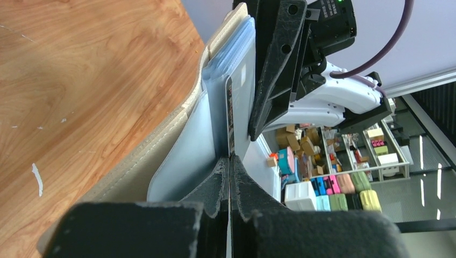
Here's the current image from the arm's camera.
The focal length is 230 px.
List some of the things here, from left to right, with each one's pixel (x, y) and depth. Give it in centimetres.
1. cardboard box: [271, 162], 92.6 cm
2. cardboard box: [282, 140], 429.6 cm
3. cardboard box: [293, 143], 414.7 cm
4. white storage box: [301, 196], 368.4 cm
5. cardboard box: [306, 145], 414.5 cm
6. cardboard box: [319, 171], 429.1 cm
7. pink suitcase: [332, 187], 399.6 cm
8. pink suitcase: [346, 185], 387.3 cm
9. green suitcase: [361, 182], 383.2 cm
10. yellow suitcase: [369, 199], 351.9 cm
11. white storage box: [392, 158], 395.7 cm

